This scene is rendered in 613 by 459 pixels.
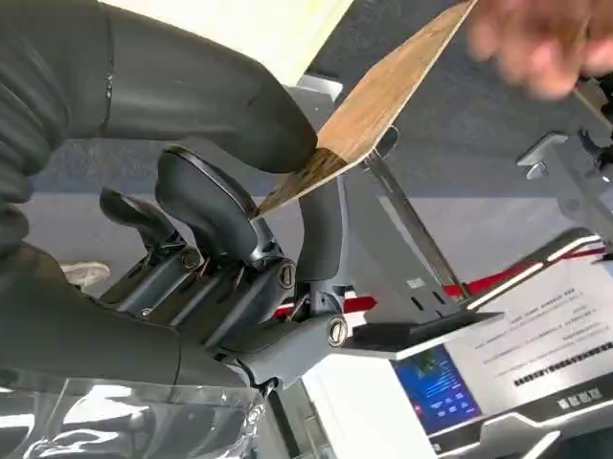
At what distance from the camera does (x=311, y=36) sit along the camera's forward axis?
18.28 inches

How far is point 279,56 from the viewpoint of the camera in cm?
46.7

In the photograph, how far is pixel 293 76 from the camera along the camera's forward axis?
1.638 feet

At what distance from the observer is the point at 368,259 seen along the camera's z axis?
50.68 inches

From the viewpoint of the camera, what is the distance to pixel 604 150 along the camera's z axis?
1.77 meters
